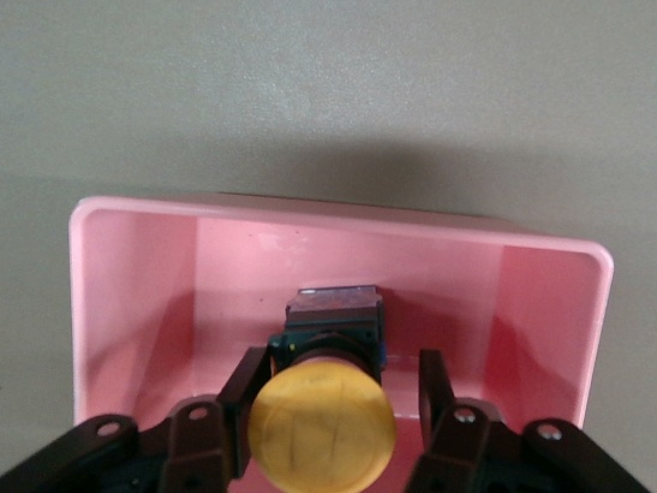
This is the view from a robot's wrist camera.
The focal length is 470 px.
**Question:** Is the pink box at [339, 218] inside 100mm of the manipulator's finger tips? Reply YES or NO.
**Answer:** YES

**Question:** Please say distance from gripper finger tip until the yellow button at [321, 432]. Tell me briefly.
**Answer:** The gap from the gripper tips to the yellow button at [321, 432] is around 4.4cm.

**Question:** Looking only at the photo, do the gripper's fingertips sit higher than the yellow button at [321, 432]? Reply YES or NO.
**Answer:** YES.

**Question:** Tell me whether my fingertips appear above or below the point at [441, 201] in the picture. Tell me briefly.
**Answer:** In the picture, the fingertips are below the point at [441, 201].

